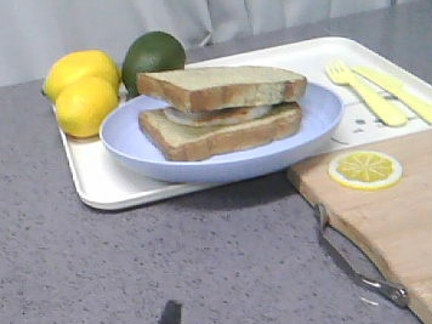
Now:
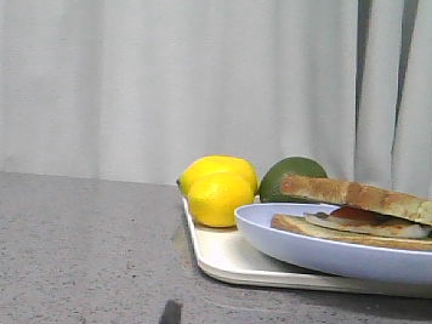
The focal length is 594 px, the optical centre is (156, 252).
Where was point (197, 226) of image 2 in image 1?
[72, 141]
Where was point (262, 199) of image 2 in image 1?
[127, 90]
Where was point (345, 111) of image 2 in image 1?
out of view
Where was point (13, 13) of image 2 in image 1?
out of view
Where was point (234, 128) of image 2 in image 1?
[84, 3]
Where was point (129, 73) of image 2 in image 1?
out of view
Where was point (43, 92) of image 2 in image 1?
out of view
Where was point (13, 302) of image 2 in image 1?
out of view
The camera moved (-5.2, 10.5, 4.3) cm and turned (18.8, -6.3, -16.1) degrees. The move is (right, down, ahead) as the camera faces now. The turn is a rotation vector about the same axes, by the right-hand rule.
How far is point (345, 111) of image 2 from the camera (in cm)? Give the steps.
Same point in image 1: out of view, so can't triangulate
Estimated depth ≈ 76.5 cm
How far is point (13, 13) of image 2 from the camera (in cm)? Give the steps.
Same point in image 1: out of view, so can't triangulate
Estimated depth ≈ 71.6 cm
